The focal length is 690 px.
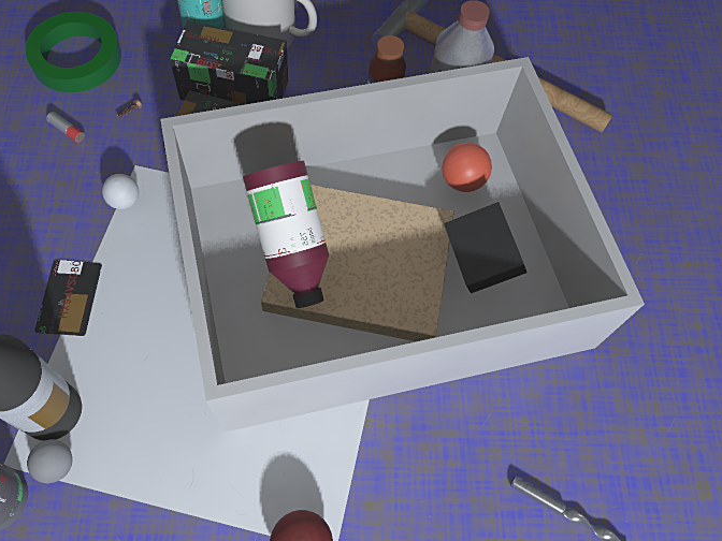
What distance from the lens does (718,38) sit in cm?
95.4

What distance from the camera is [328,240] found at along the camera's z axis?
745 mm

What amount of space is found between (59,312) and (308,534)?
0.355 metres

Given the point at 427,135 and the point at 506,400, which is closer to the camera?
the point at 506,400

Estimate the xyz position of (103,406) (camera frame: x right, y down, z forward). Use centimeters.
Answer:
(-25.9, 13.7, 68.0)

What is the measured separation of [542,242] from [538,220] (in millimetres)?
25

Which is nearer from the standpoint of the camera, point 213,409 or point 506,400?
point 213,409

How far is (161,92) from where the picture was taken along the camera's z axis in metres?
0.856

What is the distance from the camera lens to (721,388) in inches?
28.89

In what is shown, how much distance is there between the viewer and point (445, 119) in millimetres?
803

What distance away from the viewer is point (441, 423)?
2.286ft

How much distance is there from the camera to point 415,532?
0.649 metres

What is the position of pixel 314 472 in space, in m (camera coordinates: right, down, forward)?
(-0.046, 0.197, 0.666)

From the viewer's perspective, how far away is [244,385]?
1.892ft

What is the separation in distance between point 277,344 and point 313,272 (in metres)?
0.097

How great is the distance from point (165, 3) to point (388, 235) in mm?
470
